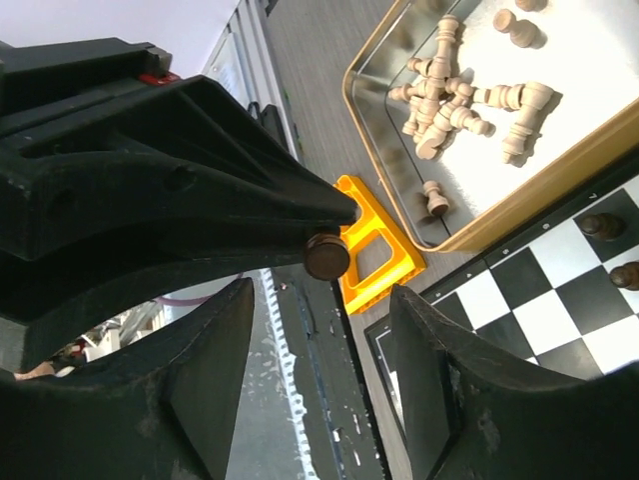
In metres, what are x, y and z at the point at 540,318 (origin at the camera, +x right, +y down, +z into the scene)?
(0.141, 0.050, 0.271)

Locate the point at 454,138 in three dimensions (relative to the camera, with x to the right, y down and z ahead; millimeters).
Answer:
(107, -80, 338)

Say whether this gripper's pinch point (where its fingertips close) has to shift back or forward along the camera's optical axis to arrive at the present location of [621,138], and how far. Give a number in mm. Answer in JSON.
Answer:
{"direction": "forward", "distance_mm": 72}

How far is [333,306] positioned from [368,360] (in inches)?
2.81

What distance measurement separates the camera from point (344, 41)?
0.458 m

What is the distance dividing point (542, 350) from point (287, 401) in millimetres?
328

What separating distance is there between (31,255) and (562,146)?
0.291 meters

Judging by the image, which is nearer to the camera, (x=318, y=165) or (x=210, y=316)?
(x=210, y=316)

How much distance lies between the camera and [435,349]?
0.085 metres

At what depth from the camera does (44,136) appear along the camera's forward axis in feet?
0.303

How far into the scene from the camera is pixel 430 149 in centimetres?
34.4

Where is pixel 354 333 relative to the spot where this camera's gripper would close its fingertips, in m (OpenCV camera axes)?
(0.036, 0.076, 0.281)

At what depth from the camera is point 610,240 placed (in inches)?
9.51

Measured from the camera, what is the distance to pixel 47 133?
3.68 inches

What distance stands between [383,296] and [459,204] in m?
0.113

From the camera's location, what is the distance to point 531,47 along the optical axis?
0.292 metres

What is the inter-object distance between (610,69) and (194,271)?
26.7 cm

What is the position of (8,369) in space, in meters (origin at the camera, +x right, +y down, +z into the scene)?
(-0.080, 0.033, 0.111)

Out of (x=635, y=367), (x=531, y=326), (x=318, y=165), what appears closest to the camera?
(x=635, y=367)

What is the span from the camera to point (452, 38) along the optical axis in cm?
33.3

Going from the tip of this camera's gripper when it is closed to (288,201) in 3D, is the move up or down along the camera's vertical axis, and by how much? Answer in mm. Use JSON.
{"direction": "up", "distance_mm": 30}

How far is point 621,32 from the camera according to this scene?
0.249m

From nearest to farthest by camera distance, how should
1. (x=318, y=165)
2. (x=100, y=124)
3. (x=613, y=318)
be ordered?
1. (x=100, y=124)
2. (x=613, y=318)
3. (x=318, y=165)

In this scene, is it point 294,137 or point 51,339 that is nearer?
point 51,339

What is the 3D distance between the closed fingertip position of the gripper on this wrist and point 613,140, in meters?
0.183

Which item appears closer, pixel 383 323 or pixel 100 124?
pixel 100 124

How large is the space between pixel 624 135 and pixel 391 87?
20.6 cm
